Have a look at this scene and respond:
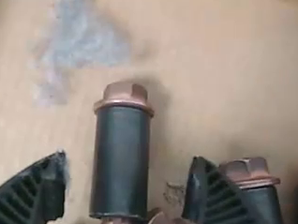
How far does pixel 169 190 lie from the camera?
148 millimetres

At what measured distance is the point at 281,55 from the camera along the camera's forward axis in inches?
6.23

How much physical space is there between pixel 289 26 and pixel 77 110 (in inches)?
3.30

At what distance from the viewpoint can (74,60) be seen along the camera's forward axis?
0.153 metres

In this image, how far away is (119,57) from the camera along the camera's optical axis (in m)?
0.155

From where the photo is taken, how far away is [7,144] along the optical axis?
0.147 metres

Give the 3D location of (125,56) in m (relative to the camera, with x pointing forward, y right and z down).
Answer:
(0.155, -0.008, -0.020)

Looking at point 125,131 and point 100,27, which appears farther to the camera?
point 100,27

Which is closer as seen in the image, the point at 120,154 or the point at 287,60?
the point at 120,154

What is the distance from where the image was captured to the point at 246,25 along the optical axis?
6.29 inches

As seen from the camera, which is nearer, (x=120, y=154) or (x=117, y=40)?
(x=120, y=154)

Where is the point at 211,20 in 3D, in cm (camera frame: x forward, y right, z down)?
(15.9, 2.3, -3.4)

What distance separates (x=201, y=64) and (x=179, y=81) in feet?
0.034

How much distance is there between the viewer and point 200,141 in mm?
151

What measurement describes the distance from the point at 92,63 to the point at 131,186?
5.0 cm

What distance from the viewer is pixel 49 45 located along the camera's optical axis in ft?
0.503

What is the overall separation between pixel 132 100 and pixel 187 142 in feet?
0.094

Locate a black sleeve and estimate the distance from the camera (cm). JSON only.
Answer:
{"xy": [120, 146], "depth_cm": 13.0}
